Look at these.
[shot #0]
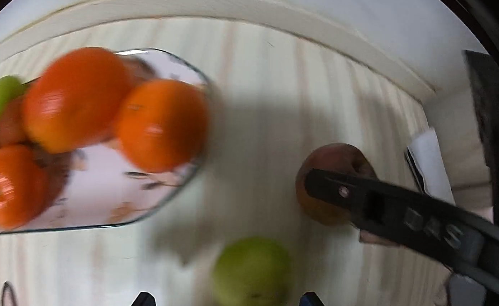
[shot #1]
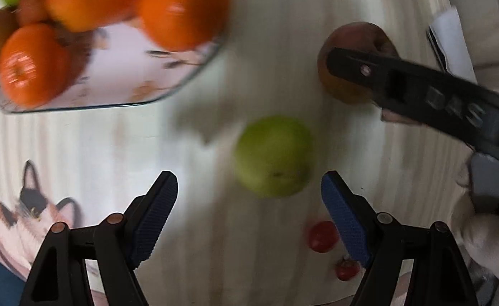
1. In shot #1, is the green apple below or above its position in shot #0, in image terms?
Above
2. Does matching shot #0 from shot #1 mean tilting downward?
No
